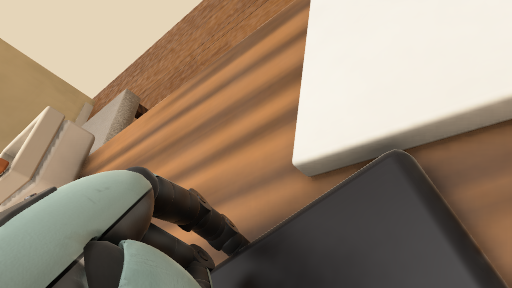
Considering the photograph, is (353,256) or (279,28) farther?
(279,28)

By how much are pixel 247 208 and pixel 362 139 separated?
77 mm

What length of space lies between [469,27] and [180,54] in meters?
3.170

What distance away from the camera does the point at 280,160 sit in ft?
0.654

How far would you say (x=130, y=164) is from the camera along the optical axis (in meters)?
0.345

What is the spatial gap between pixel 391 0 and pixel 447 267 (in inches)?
5.39

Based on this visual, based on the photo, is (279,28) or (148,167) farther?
(148,167)

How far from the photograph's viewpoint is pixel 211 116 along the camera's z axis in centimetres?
28.5

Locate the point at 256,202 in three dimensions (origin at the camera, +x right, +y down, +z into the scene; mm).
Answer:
(0, 31, 194)

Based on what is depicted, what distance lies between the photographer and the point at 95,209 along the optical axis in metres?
0.081

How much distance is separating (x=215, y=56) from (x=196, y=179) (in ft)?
7.912

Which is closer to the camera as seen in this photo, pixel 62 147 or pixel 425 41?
pixel 425 41

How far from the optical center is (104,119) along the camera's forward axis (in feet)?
6.436

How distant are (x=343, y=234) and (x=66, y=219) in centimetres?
9.0

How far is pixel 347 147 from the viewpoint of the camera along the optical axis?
0.153 m

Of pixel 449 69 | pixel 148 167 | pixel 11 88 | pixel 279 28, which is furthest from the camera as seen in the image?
pixel 11 88

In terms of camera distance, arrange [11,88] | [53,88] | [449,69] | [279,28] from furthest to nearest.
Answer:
[53,88]
[11,88]
[279,28]
[449,69]

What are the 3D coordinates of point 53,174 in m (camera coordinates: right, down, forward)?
(-0.224, 0.034, 0.404)

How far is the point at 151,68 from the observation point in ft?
11.560

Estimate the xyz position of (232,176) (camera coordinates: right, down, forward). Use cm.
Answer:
(-1.4, 2.0, 22.2)

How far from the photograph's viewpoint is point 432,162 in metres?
0.138

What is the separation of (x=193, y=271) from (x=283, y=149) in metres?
0.090

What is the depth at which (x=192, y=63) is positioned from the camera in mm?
2806
